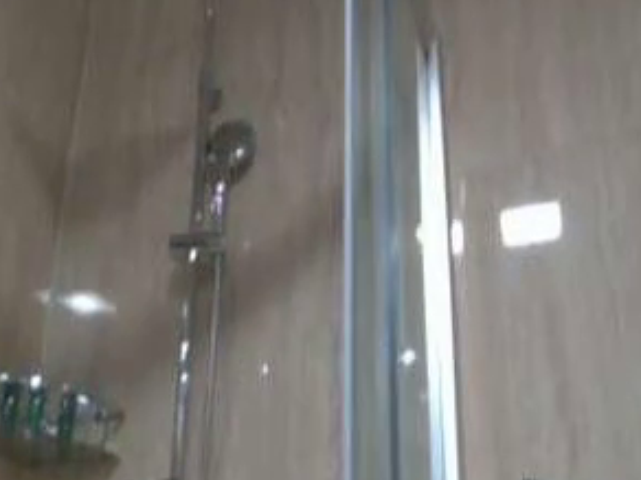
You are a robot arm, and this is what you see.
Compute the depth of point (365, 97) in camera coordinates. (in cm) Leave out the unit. 100.6
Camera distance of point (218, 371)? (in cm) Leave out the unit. 144.7
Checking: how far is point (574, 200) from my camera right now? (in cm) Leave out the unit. 135.4
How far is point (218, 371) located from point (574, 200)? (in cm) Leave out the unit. 73.5
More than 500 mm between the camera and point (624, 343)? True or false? True.
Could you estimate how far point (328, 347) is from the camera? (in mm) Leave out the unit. 1386
